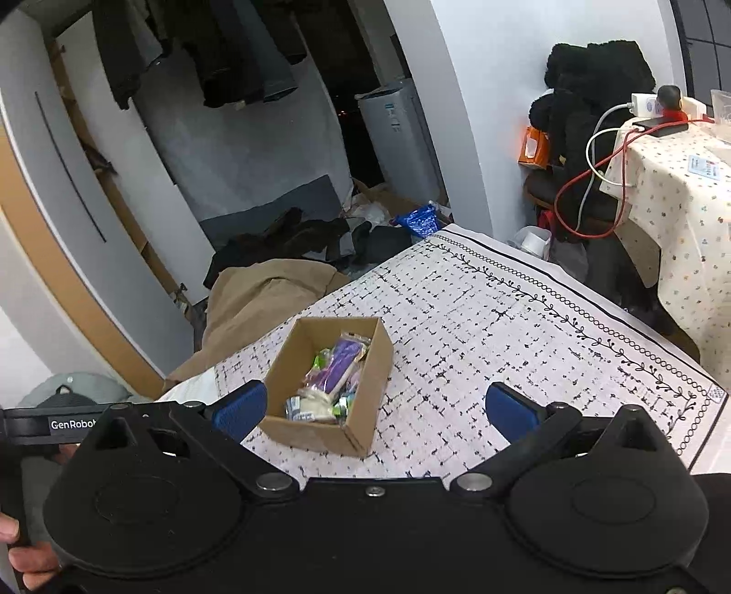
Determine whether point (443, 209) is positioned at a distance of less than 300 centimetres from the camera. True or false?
True
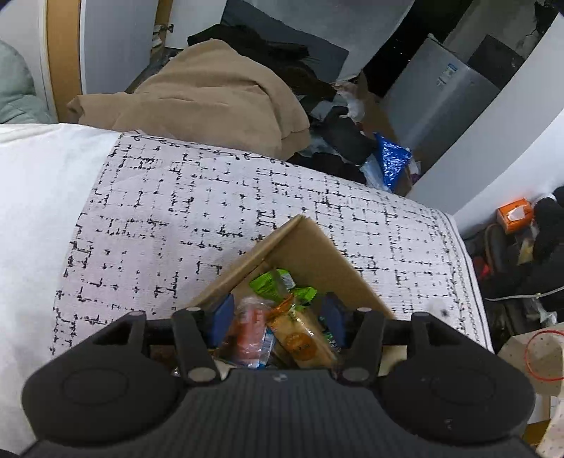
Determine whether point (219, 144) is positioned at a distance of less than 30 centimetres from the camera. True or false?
False
